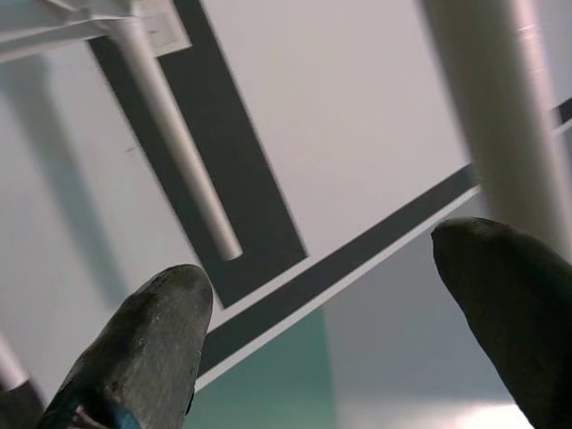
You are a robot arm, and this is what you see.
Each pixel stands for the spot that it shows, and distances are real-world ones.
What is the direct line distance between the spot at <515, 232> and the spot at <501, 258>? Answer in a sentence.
The estimated distance from the spot at <501, 258> to the spot at <515, 232> is 0.9 cm.

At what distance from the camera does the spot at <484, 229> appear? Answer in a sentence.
Along the camera's viewing axis, the spot at <484, 229> is 8.3 cm out.

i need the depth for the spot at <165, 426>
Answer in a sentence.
Measured from the camera, the spot at <165, 426> is 6.7 cm away.

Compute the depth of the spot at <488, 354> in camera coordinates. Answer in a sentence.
The distance from the camera to the spot at <488, 354> is 8.2 cm.

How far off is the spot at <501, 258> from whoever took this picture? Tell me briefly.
The depth of the spot at <501, 258> is 7.5 cm.

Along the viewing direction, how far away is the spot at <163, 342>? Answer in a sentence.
The distance between the lens and the spot at <163, 342> is 7.2 cm.

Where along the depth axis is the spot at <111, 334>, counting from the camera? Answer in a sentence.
The camera's distance to the spot at <111, 334> comes out to 6.7 cm.

